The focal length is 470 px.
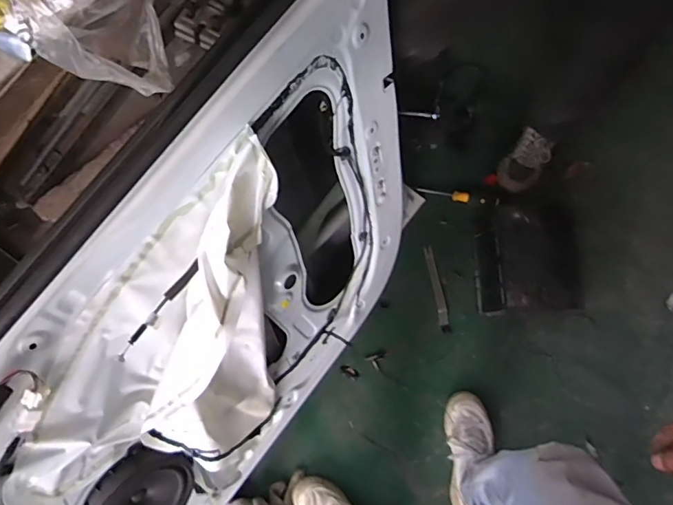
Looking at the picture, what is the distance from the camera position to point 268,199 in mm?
612

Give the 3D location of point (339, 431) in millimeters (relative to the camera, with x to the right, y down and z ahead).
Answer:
(5, 426, 1111)

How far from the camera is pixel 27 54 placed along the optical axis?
42.3cm

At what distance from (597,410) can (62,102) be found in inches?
57.60

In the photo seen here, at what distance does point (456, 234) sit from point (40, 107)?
3.300ft

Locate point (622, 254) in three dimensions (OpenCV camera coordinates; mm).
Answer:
(745, 4, 1251)

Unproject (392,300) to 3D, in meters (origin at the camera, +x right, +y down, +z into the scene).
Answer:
(0.139, 0.119, 1.171)

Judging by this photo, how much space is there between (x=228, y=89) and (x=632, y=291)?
3.899 ft

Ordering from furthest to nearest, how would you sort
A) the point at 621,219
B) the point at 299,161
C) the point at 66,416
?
the point at 621,219, the point at 299,161, the point at 66,416

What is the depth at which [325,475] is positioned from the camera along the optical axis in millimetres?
1113

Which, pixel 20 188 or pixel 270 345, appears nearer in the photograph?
pixel 270 345

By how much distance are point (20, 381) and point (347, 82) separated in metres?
0.561

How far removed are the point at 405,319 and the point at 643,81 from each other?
0.872m

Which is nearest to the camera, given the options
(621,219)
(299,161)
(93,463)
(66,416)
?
(66,416)

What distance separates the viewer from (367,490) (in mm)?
1135

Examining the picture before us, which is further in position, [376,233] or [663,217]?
[663,217]

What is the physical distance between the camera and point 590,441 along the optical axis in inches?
47.05

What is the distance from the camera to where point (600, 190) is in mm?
1247

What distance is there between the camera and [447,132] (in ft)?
4.104

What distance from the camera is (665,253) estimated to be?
126.9 centimetres

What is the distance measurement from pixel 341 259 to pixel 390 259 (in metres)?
0.107

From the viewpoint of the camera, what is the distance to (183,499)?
79.3 cm

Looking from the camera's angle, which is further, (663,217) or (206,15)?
(663,217)
